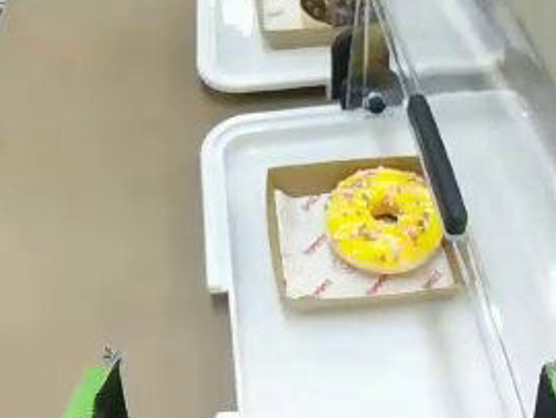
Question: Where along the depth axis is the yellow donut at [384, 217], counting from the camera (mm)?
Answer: 588 millimetres

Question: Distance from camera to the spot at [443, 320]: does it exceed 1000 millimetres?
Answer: No

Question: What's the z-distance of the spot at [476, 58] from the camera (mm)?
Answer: 483 millimetres

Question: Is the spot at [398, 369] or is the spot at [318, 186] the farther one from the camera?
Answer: The spot at [318, 186]

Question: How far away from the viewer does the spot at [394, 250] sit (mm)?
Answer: 550 millimetres

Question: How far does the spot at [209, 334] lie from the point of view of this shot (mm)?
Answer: 549 millimetres

